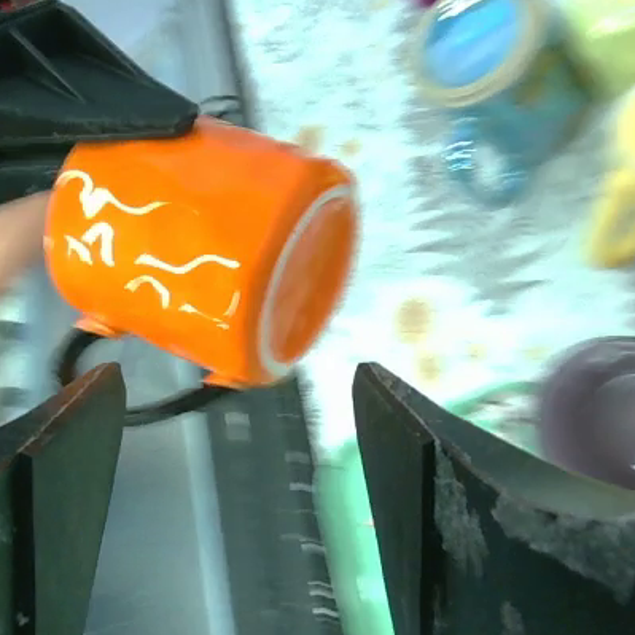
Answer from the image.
If the camera were centred on the orange mug located at (206, 244) and should pan to centre the blue mug located at (495, 69), which pan direction would be an error, right or left?

Left

If the two objects were slid sideways until they lined up along the camera's line of sight, which would block the other from view, the orange mug located at (206, 244) or the blue mug located at (495, 69)?

The orange mug

If the orange mug located at (206, 244) had been mistakenly moved to exactly where the blue mug located at (495, 69) is, which way would it need to go back in the image, right or left?

Left

